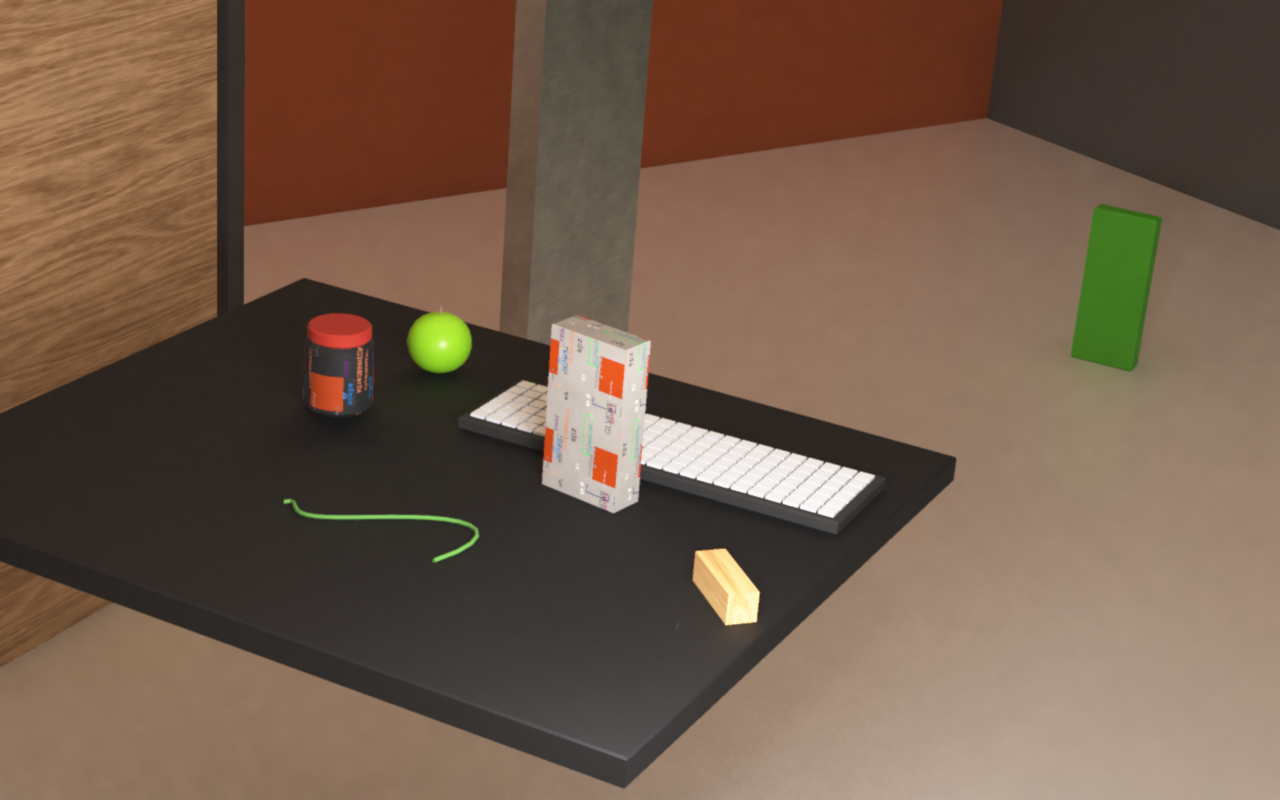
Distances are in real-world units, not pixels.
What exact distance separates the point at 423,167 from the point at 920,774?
8.403ft

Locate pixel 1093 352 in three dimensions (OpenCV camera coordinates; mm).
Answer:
(939, -98, 4683)

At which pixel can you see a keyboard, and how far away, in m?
(703, 463), 2.311 m

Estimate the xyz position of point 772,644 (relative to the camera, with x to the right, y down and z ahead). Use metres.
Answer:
(0.120, 0.222, 2.052)

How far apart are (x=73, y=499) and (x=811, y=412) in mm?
2343

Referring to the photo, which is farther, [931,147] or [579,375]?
[931,147]

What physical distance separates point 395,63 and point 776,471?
3066 millimetres

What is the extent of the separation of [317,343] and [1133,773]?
1.472 meters

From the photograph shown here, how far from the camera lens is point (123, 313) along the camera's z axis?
3301 mm

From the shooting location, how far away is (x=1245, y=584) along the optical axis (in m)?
3.799

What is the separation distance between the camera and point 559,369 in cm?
221.9

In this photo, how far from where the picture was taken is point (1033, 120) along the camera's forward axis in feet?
20.482

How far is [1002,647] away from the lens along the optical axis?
3.535 m

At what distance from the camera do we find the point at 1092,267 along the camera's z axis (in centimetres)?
462.6

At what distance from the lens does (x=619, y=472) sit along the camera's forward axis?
2.213m

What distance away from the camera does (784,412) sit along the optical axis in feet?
8.176

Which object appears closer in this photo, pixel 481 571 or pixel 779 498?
pixel 481 571

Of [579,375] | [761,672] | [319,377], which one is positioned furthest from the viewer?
[761,672]
